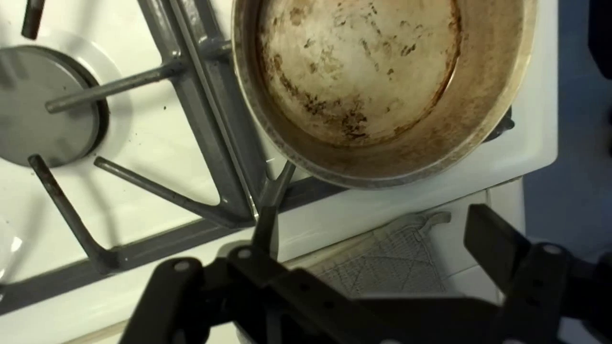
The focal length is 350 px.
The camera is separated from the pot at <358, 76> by 23.3 centimeters.
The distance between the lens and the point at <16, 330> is 28.3 centimeters.
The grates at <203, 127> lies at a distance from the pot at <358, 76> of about 11.5 centimeters.
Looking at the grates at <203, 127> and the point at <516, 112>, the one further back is the point at <516, 112>.
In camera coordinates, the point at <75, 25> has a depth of 24.6 centimeters.
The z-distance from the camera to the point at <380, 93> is 24.0 centimeters.
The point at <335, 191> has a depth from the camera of 29.6 centimeters.
